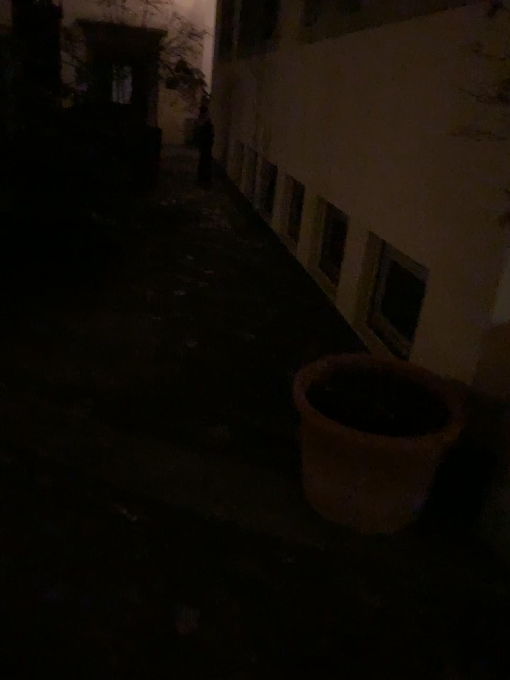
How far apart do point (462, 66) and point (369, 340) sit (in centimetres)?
154

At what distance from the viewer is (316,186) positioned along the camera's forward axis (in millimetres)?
4070

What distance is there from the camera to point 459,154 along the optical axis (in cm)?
223

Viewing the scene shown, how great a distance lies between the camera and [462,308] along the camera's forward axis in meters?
2.16

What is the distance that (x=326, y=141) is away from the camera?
3.94 metres

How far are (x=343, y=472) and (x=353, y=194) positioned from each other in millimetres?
2037

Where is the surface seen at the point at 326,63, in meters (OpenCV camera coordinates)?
(0.53, -1.96, 4.12)

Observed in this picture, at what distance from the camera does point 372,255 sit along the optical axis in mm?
3352

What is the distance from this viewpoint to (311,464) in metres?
1.95

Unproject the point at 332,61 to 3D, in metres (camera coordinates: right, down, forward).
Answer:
(0.56, -1.94, 4.02)

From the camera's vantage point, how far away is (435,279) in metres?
2.40

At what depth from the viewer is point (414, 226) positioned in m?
2.63

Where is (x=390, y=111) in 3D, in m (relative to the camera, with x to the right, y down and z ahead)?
(0.70, -1.14, 2.90)

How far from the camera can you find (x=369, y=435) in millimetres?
1749
